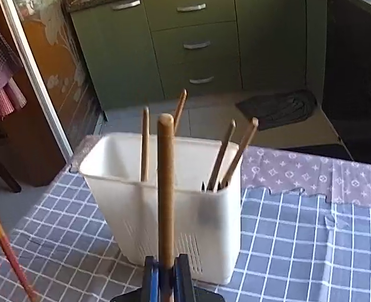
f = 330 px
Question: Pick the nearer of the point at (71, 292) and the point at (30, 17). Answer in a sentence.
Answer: The point at (71, 292) is nearer.

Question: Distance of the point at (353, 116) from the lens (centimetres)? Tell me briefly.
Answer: About 134.8 cm from the camera.

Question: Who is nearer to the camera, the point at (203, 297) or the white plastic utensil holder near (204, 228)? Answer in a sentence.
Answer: The closer one is the point at (203, 297).

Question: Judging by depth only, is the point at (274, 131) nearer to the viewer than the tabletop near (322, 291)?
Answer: No

